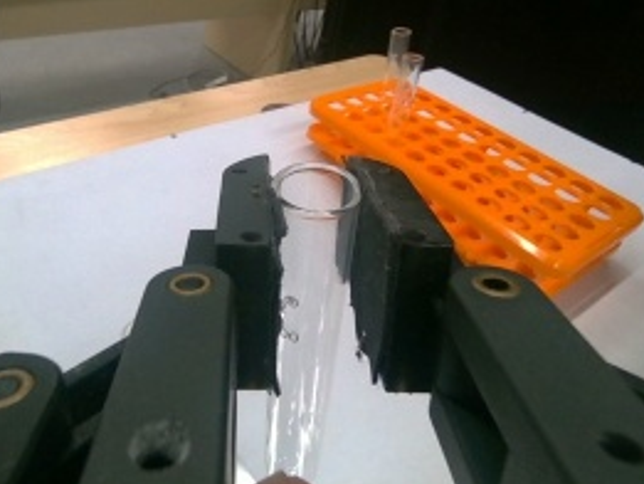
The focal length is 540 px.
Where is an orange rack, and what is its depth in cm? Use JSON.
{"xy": [536, 223], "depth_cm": 35.4}
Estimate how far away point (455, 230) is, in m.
0.379
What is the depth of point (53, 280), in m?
0.329
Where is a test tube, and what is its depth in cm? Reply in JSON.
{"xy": [317, 188], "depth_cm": 11.0}
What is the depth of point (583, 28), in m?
1.063
